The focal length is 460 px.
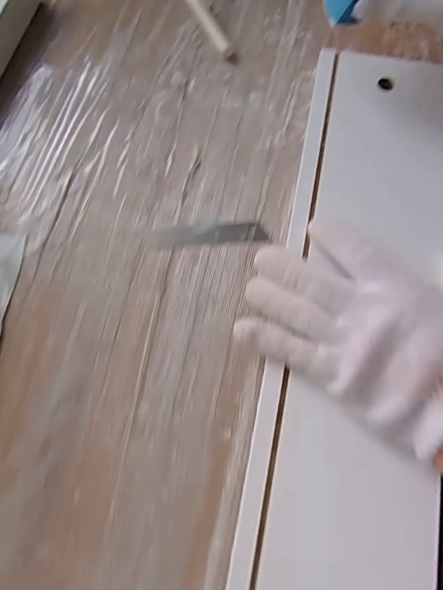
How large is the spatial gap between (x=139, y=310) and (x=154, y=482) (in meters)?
0.117

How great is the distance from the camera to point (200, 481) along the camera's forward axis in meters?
0.322

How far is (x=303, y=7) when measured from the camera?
0.423m

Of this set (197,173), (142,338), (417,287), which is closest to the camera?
(417,287)

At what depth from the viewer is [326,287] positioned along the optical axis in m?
0.310

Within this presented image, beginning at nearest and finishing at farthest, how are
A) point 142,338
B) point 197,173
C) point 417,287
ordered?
point 417,287, point 142,338, point 197,173

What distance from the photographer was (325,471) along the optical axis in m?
0.377

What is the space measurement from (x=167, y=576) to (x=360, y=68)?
1.355 ft

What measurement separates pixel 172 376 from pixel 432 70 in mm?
338

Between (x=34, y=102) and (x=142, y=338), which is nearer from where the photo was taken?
(x=142, y=338)

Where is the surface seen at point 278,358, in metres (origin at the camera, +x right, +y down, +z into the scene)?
(0.038, 0.040, 0.318)

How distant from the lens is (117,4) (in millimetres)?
440

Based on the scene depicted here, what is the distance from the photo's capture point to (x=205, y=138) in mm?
386

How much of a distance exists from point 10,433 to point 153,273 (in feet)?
0.489

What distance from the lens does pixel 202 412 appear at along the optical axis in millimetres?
331

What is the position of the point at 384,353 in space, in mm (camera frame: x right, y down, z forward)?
(96, 32, 282)

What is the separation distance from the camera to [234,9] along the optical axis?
42.2cm

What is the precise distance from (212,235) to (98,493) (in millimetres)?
198

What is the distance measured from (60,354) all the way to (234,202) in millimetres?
177

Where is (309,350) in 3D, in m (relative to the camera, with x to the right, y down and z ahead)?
(0.057, 0.034, 0.310)

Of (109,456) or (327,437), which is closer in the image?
(109,456)

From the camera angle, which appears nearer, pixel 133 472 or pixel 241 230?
pixel 133 472

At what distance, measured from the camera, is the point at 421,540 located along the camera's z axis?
340 mm
